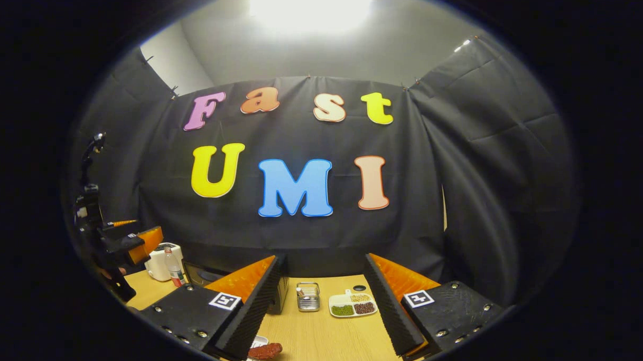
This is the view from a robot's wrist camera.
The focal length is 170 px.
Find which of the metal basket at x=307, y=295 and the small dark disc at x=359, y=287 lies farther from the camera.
the small dark disc
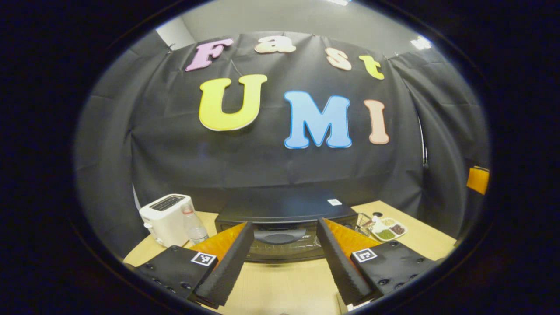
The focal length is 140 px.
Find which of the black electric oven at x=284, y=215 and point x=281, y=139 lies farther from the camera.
point x=281, y=139
